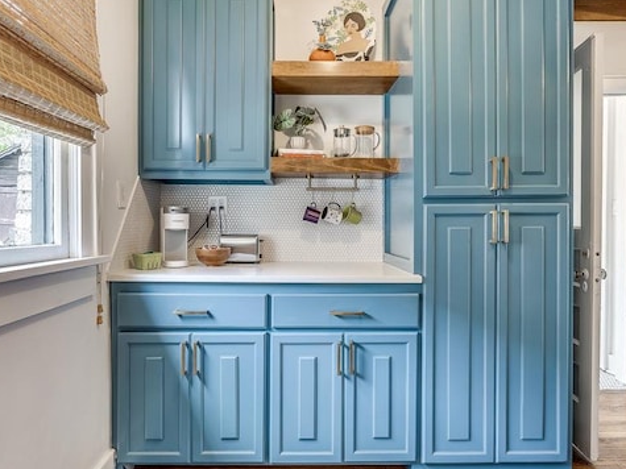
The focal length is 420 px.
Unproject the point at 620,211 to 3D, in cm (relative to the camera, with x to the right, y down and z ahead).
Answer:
(208, -16, 289)

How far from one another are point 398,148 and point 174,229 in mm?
1170

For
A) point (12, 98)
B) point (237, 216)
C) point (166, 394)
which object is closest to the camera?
point (12, 98)

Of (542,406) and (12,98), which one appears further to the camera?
(542,406)

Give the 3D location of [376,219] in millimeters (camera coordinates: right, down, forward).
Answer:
(360, -88, 2403)

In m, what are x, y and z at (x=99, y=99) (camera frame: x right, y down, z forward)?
(-0.85, -0.53, 1.62)

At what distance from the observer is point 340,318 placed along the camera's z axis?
1.76 meters

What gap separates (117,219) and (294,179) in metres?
0.98

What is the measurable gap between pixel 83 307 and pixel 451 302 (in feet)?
4.72

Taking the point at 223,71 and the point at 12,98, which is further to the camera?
the point at 223,71

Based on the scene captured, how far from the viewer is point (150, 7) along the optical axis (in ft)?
6.49

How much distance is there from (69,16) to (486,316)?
1860 mm

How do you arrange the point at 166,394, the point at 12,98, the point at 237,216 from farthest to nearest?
the point at 237,216 → the point at 166,394 → the point at 12,98

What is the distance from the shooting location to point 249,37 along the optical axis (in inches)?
78.6

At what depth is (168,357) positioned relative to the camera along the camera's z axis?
1732 millimetres

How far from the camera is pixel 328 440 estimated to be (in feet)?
5.76

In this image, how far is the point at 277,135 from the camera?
2388 millimetres

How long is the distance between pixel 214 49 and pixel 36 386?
5.23ft

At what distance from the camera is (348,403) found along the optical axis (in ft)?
5.75

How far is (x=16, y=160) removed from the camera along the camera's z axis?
1268mm

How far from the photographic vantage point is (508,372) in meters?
1.76

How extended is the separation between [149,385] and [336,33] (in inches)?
77.4

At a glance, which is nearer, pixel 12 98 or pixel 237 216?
pixel 12 98
